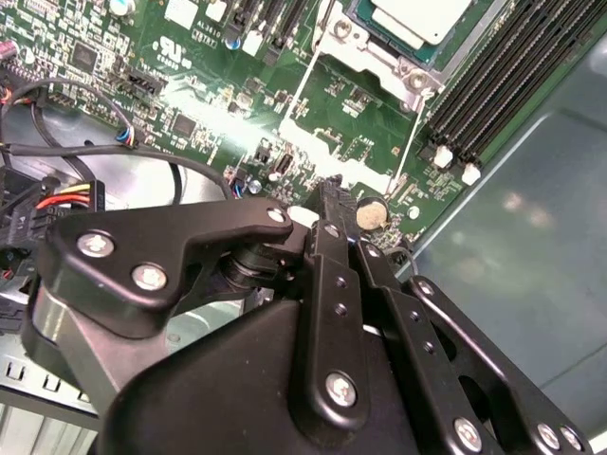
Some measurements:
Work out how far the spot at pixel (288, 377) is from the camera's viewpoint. That's 0.070 metres.
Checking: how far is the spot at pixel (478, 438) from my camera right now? Roughly 0.068 metres.
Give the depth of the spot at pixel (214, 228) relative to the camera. Its depth is about 0.096 metres.
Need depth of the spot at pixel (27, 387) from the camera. I'd estimate 0.203 metres.
